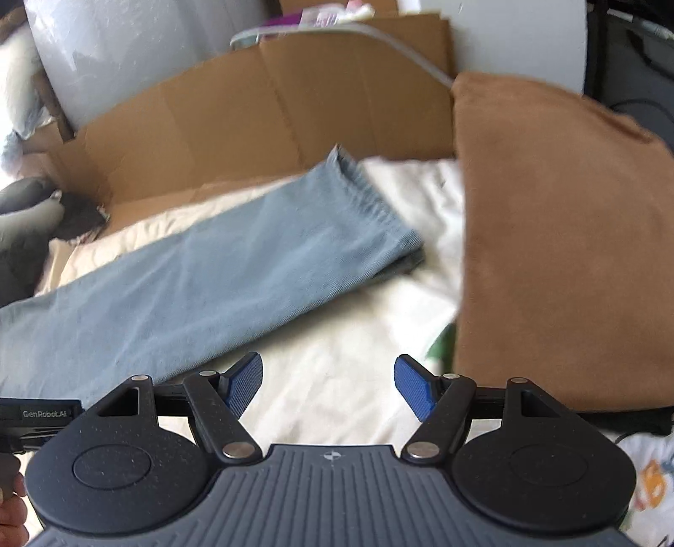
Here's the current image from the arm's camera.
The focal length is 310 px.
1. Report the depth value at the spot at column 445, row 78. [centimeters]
30.0 cm.
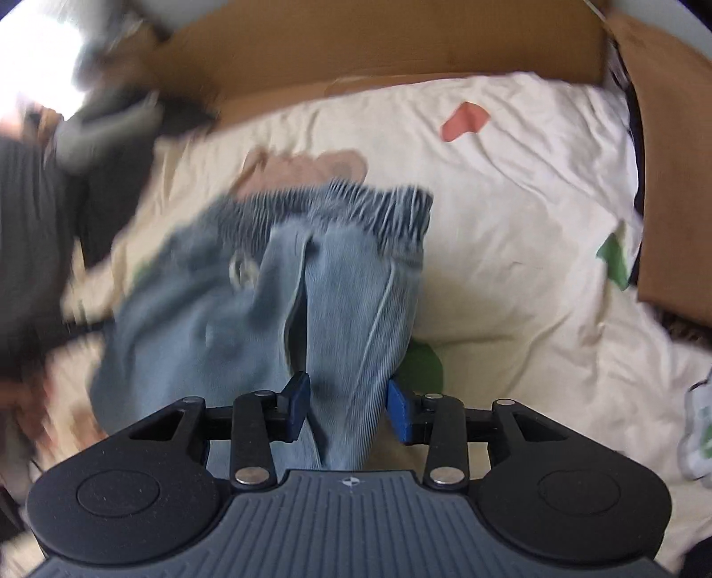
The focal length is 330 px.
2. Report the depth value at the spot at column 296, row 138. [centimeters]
42.9 cm.
